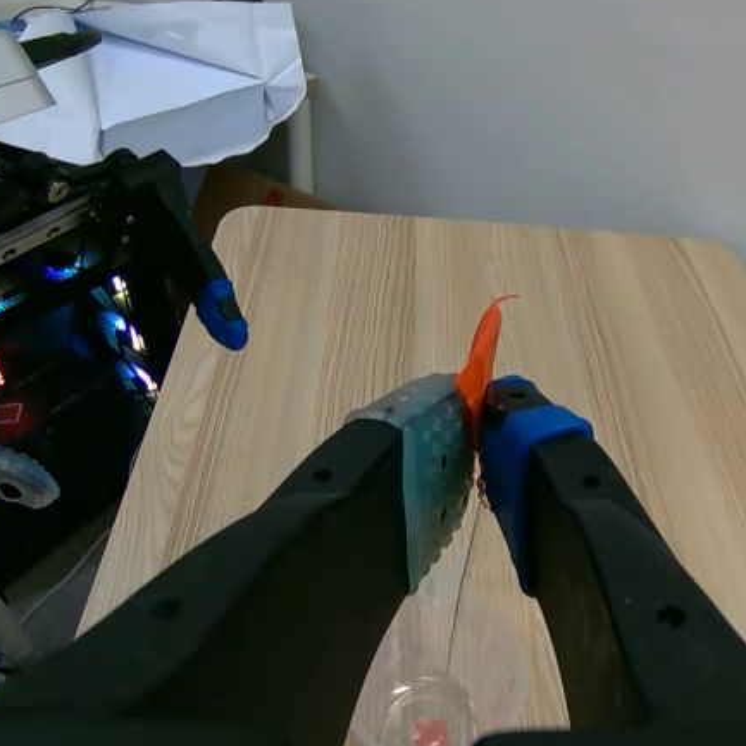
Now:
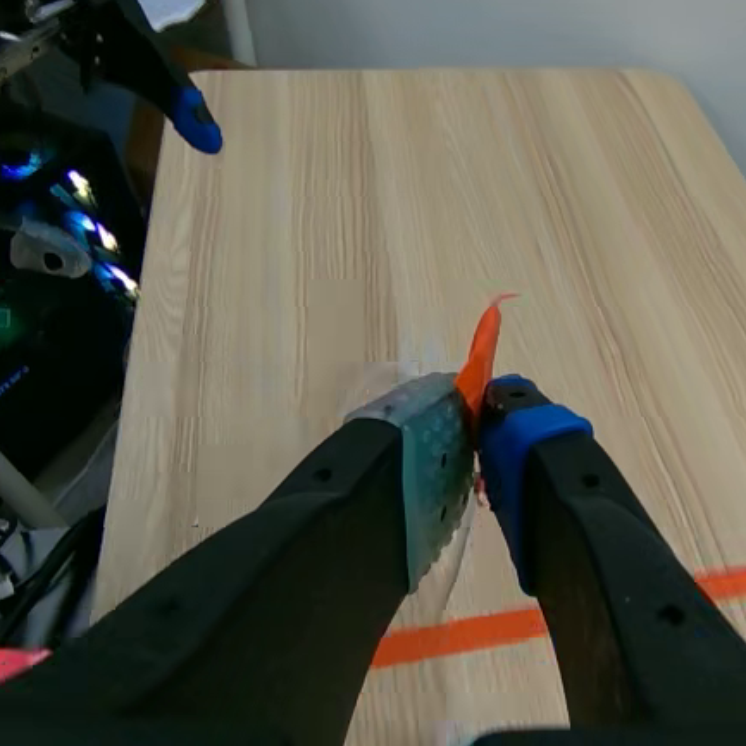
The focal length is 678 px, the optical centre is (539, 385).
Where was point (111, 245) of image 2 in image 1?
[139, 347]
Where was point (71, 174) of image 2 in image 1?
[114, 279]
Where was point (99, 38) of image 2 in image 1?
[130, 219]
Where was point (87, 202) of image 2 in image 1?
[123, 305]
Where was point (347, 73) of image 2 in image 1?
[399, 218]
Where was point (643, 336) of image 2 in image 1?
[692, 548]
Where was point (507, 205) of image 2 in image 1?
[551, 378]
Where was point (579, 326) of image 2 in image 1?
hidden
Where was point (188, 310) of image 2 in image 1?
[191, 470]
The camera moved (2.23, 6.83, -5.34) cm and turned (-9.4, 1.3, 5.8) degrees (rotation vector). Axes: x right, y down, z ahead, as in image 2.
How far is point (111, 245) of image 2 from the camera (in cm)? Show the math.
In image 1: (139, 347)
Lens distortion: too large to triangulate
Depth: about 124.1 cm
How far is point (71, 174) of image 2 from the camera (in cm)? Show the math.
In image 1: (114, 279)
Lens distortion: too large to triangulate
Depth: about 107.8 cm
